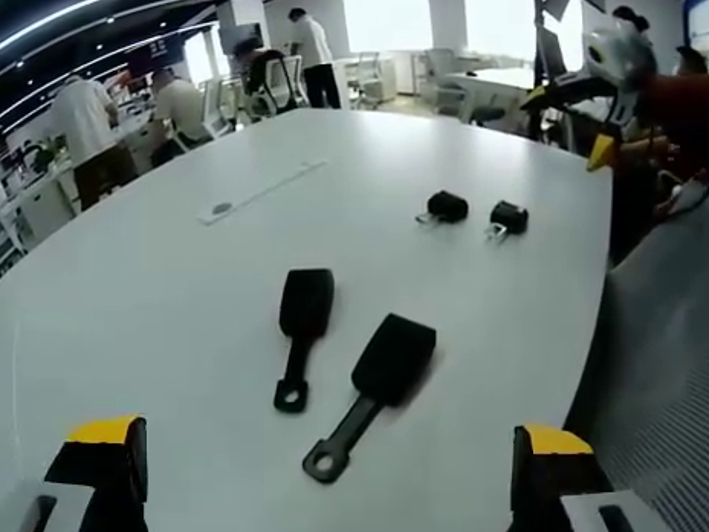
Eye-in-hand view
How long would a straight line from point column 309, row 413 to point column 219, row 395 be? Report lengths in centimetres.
9.1
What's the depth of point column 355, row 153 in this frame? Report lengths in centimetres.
69.5
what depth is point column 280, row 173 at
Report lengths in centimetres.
65.3
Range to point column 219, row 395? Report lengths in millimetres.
268
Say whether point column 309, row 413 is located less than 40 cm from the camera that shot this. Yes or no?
yes
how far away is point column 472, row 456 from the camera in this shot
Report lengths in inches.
8.2
